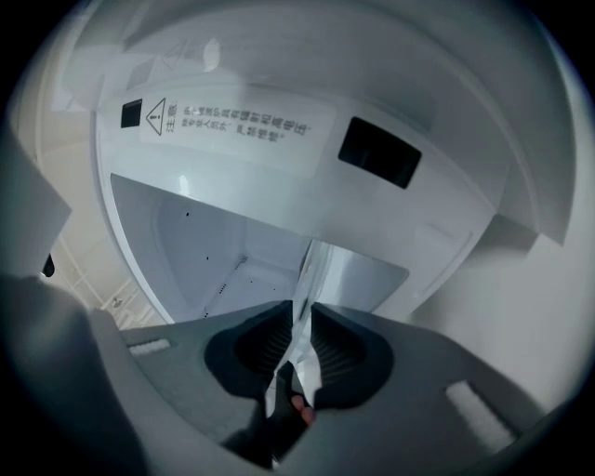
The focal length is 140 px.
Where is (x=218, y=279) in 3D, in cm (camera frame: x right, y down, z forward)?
(-18.2, 10.1, 27.9)

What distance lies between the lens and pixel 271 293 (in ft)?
1.140

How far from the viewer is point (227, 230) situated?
0.926 feet

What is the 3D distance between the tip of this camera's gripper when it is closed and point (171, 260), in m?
0.166

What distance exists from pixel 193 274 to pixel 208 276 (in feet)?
0.155

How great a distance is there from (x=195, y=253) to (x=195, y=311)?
0.113m

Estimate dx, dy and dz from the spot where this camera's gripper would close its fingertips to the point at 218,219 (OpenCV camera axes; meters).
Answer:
(-0.147, -0.079, 0.132)

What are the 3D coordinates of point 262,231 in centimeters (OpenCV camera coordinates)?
(-10.3, -0.5, 37.0)

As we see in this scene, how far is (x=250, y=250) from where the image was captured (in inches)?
15.44

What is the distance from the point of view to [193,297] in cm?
19.7

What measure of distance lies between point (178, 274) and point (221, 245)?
11.8 centimetres

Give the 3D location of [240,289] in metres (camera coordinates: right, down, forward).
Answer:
(-0.149, 0.137, 0.318)

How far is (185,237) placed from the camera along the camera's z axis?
165 millimetres

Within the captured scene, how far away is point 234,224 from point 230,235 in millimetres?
29

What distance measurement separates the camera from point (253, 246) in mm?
388

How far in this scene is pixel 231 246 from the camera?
321 millimetres

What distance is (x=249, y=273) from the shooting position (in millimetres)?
362

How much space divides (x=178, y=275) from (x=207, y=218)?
0.100 metres

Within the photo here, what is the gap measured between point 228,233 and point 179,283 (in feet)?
0.486

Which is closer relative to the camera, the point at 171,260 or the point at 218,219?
the point at 171,260

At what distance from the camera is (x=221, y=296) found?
27.8 centimetres
